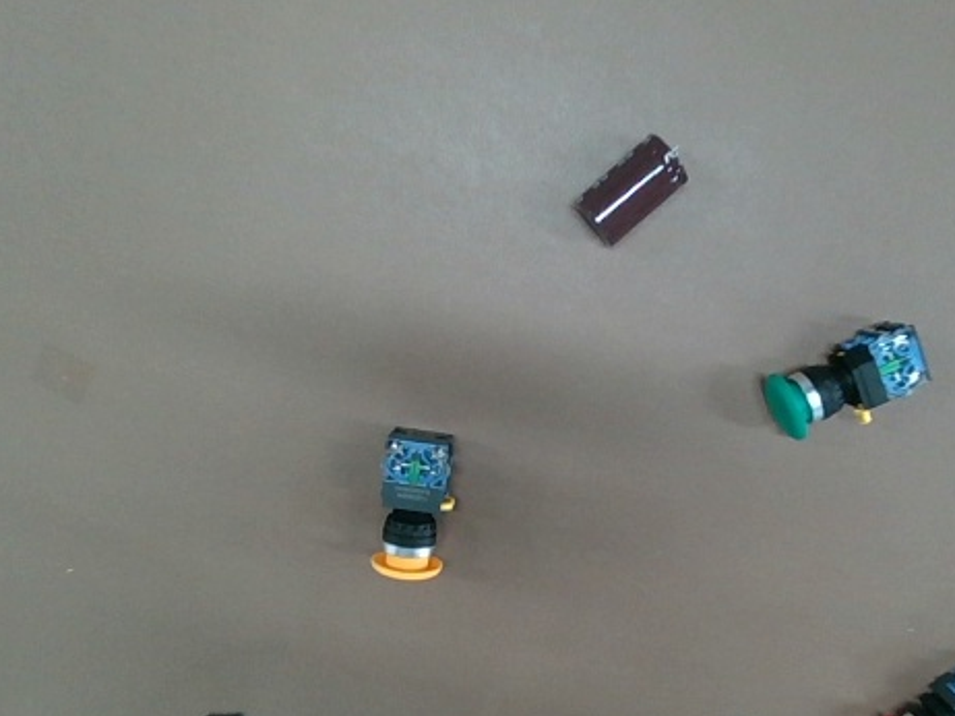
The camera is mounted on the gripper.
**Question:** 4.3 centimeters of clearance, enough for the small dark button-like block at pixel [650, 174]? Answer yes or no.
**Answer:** yes

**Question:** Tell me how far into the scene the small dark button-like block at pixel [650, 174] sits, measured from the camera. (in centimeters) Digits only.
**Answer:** 39.0

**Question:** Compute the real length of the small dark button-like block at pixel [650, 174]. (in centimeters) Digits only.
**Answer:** 5.5

